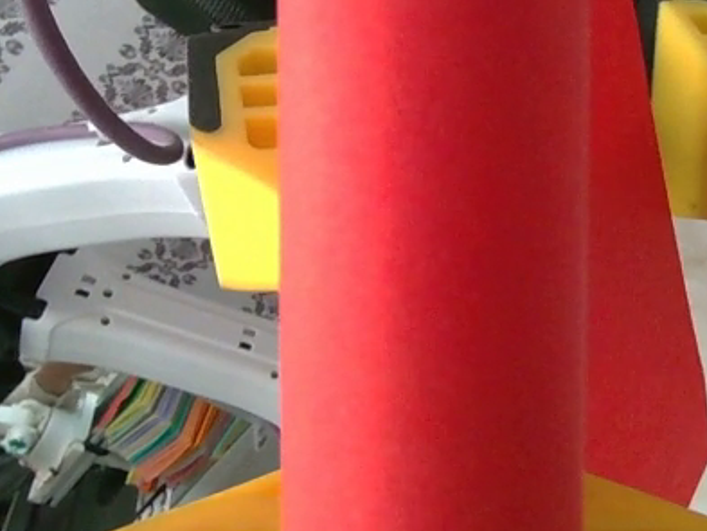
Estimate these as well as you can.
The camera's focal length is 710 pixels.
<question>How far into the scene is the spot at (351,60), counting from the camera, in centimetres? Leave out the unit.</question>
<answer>4.5</answer>
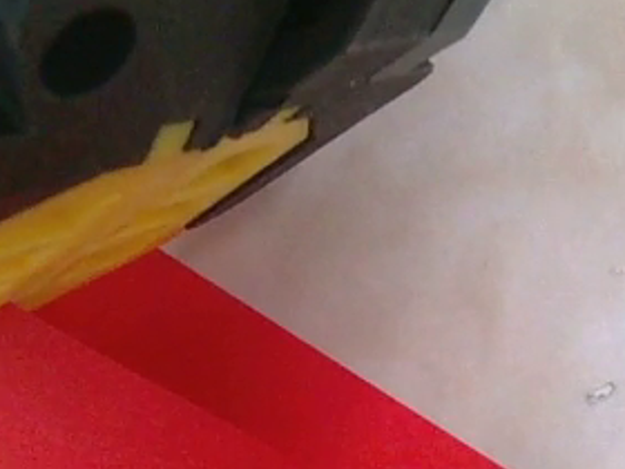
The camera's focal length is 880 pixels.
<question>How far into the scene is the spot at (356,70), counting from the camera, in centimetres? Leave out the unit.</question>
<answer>6.9</answer>
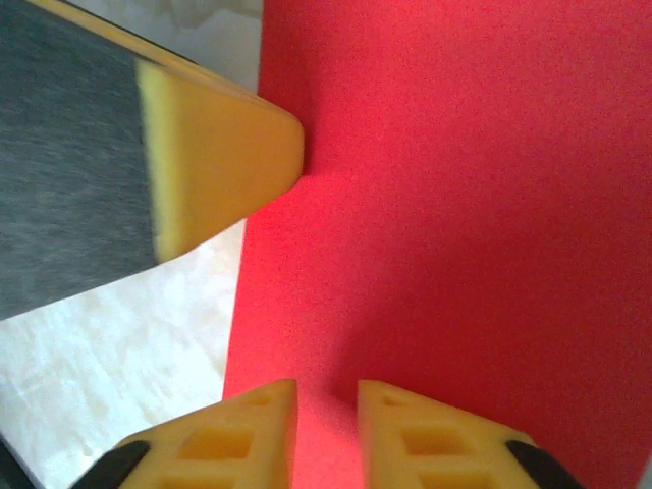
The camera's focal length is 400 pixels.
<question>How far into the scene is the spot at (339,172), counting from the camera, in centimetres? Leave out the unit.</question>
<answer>9.3</answer>
